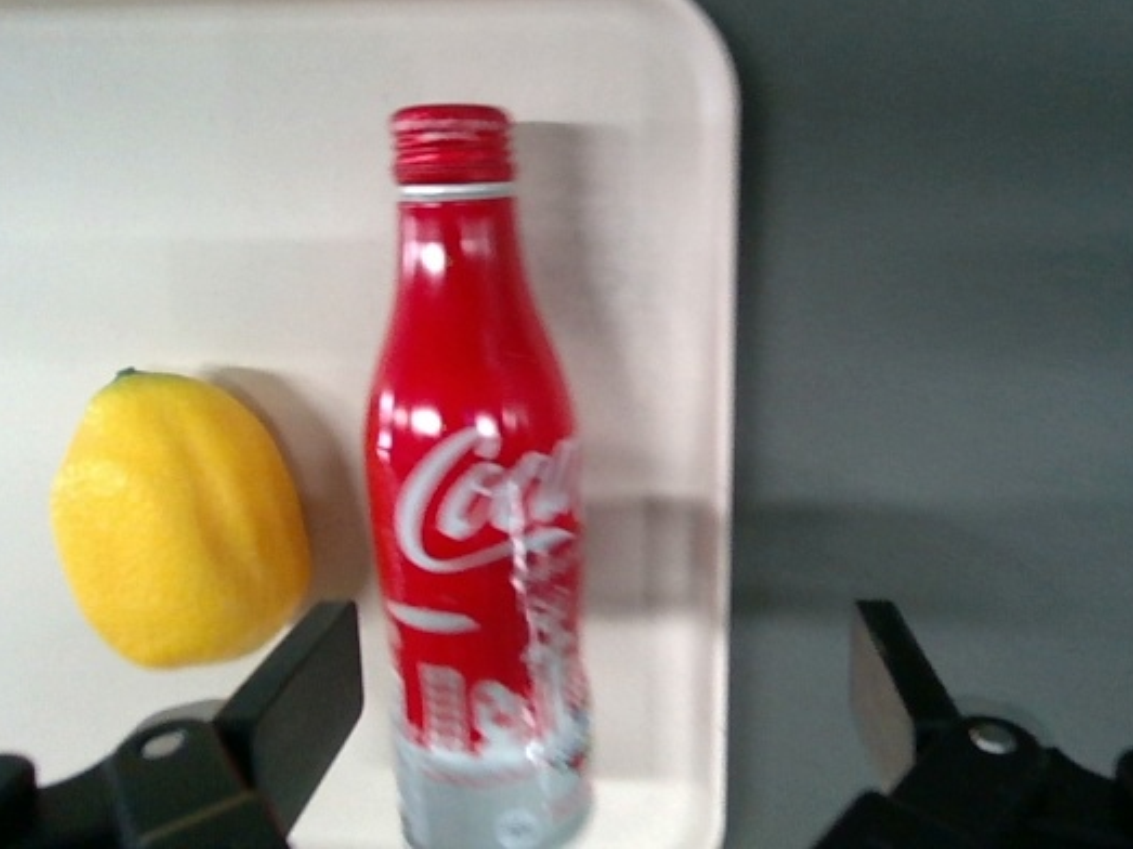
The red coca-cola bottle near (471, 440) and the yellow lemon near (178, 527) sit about 77 millimeters from each other.
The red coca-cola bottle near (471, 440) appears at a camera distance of 174 millimeters.
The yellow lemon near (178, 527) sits 191 millimeters from the camera.
